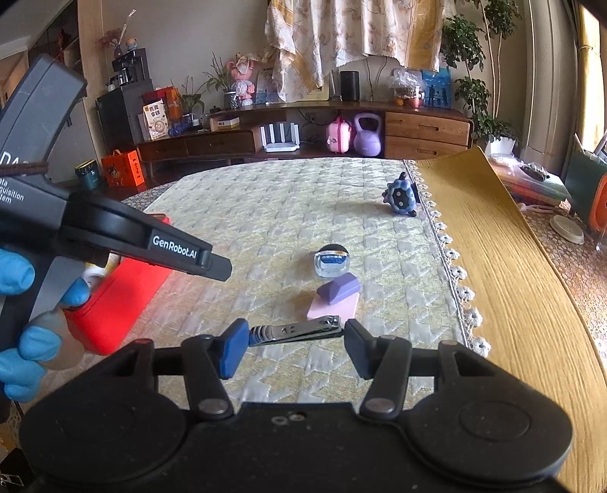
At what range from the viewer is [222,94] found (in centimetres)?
185.1

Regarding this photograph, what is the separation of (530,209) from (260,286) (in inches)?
20.25

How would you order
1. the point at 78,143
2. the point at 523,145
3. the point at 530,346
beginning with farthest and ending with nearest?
the point at 78,143 > the point at 523,145 > the point at 530,346

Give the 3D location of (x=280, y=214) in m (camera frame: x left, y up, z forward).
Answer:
(0.027, 0.067, 0.426)

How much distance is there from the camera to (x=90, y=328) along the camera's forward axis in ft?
0.681

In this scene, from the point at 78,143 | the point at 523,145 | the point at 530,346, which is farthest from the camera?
the point at 78,143

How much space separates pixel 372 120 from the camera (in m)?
1.490

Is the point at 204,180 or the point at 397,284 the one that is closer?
the point at 397,284

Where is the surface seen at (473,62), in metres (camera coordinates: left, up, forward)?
(-1.007, 1.127, 1.087)

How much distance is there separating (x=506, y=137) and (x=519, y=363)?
1.625m

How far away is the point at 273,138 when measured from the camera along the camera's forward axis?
185.1 centimetres

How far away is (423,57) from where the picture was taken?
125.0cm

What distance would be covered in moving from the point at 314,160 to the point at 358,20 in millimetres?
1399

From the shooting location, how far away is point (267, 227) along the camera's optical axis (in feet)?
1.307

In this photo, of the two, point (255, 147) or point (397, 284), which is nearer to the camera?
point (397, 284)

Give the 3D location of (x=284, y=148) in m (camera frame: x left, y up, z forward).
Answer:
(0.091, 0.733, 1.782)

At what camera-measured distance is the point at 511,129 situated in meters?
1.185

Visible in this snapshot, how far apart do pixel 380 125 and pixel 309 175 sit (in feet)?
3.925

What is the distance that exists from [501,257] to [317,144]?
5.564 ft

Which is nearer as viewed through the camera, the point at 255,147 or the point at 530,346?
the point at 530,346

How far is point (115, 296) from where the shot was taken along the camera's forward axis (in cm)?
23.9

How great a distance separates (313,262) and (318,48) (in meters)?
1.706

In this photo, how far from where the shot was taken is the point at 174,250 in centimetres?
12.0
